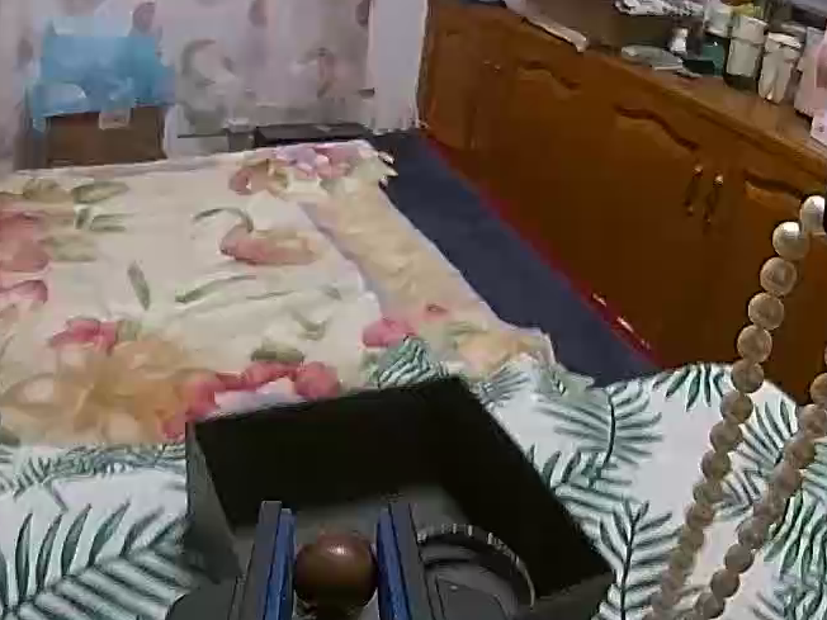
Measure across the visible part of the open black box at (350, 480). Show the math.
True size ≈ 16.1 cm
Edge pixels: (190, 443), (588, 535)
Size in the image = sqrt((588 - 190)^2 + (535 - 443)^2) = 408 px
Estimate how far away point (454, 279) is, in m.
1.139
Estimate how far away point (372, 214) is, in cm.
130.3
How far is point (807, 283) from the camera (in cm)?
123.5
